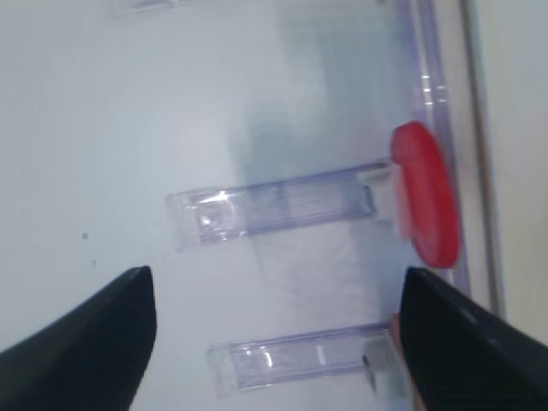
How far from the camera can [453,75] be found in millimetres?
262

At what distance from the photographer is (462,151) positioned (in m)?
0.273

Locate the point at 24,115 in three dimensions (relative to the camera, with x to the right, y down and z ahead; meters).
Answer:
(-0.161, -0.046, 0.272)

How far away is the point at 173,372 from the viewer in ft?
1.015

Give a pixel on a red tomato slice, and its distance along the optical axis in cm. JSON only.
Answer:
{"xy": [425, 206], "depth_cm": 21.1}

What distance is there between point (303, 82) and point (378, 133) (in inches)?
2.29

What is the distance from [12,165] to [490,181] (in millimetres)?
314

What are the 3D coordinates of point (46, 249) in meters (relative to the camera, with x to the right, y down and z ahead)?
(-0.157, 0.043, 0.291)

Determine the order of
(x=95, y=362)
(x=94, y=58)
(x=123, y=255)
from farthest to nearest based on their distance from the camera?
(x=123, y=255) → (x=94, y=58) → (x=95, y=362)

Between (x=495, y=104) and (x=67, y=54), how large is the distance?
269 millimetres

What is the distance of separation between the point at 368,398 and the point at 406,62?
0.237 meters

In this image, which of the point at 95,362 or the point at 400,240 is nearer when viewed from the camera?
the point at 95,362

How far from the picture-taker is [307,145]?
273 mm

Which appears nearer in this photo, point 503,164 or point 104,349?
point 104,349

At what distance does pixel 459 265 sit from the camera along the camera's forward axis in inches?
11.51

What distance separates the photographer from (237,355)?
306 millimetres

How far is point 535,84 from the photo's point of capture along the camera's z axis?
26.2cm

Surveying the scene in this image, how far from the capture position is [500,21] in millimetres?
254
